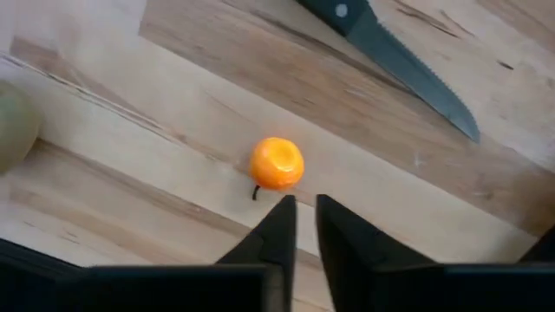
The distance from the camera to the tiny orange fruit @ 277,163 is 15.7 cm.
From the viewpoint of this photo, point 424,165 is 18.3 cm away.
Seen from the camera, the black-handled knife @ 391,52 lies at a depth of 15.2 cm.
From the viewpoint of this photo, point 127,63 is 16.4 cm away.
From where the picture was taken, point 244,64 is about 16.3 cm away.
